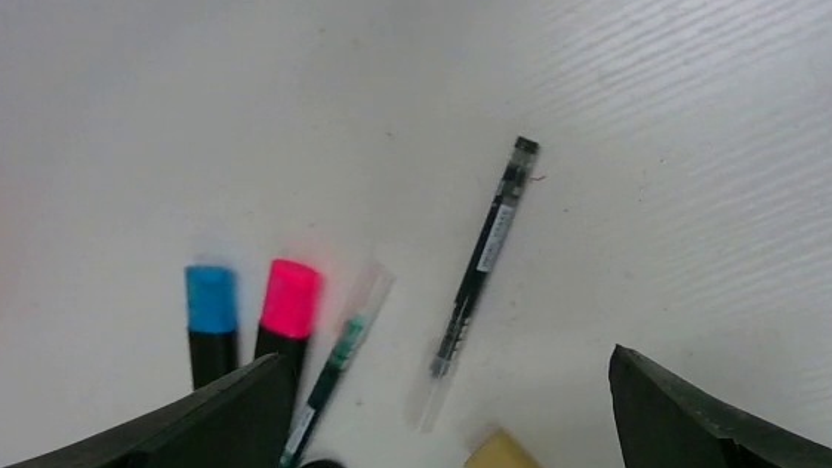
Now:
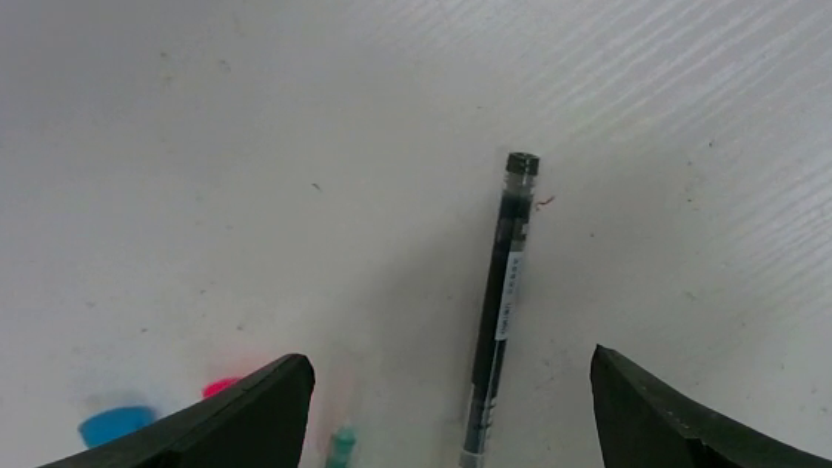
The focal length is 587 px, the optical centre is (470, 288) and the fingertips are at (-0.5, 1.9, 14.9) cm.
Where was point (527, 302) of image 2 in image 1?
[509, 250]
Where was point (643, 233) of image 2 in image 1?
[603, 217]
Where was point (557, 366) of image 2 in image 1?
[520, 309]
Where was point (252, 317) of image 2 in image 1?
[323, 219]
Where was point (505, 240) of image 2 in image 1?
[501, 195]
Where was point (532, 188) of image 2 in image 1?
[529, 164]
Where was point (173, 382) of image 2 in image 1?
[256, 256]
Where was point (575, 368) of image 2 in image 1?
[534, 315]
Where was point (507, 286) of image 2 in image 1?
[494, 230]
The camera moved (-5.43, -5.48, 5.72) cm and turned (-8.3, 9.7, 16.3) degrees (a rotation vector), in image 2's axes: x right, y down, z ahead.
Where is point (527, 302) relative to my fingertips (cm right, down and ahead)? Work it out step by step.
Same point in image 1: (509, 250)
Lens distortion: small
Corrected for the turn = (509, 250) rotated by (8.3, -9.7, -16.3) degrees = (385, 168)
Parallax in x = 385 - 527 = -142 px
Pixels from centre = 385 - 470 = -85 px
Depth = (focal length × move right - pixels from centre × move ahead) / parallax = (587 × (-5.43) - (-85) × 5.72) / (-142) = (-3187.41 - (-486.2)) / (-142) = -2701.21 / (-142) = 19.0 cm
Right of the camera = (x - centre x) × depth / focal length = (527 - 470) × 19.0 / 587 = 1.8 cm
Down from the camera = (y - centre y) × depth / focal length = (302 - 288) × 19.0 / 587 = 0.5 cm
From the fingertips = (right, down, depth) - fingertips = (1.8, 0.5, 19.0) - (-0.5, 1.9, 14.9) = (2.3, -1.4, 4.1) cm
If I closed now, would that point be between the fingertips? no
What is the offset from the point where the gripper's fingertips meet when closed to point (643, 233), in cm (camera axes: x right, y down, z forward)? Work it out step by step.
Same point in image 1: (603, 217)
Lens distortion: small
Corrected for the turn = (603, 217) rotated by (8.3, -9.7, -16.3) degrees = (468, 111)
Parallax in x = 468 - 643 = -175 px
Pixels from centre = 468 - 470 = -2 px
Depth = (focal length × move right - pixels from centre × move ahead) / parallax = (587 × (-5.43) - (-2) × 5.72) / (-175) = (-3187.41 - (-11.44)) / (-175) = -3175.97 / (-175) = 18.1 cm
Right of the camera = (x - centre x) × depth / focal length = (643 - 470) × 18.1 / 587 = 5.3 cm
Down from the camera = (y - centre y) × depth / focal length = (233 - 288) × 18.1 / 587 = -1.7 cm
From the fingertips = (right, down, depth) - fingertips = (5.3, -1.7, 18.1) - (-0.5, 1.9, 14.9) = (5.8, -3.6, 3.2) cm
If I closed now, would that point be between the fingertips? no
